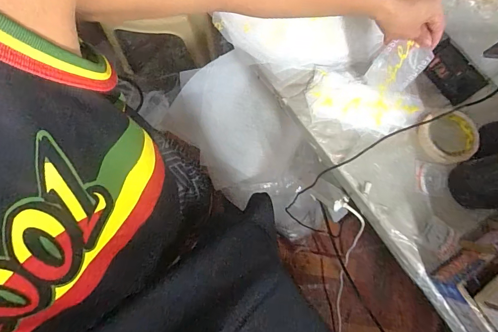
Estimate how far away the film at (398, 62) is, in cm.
54.2
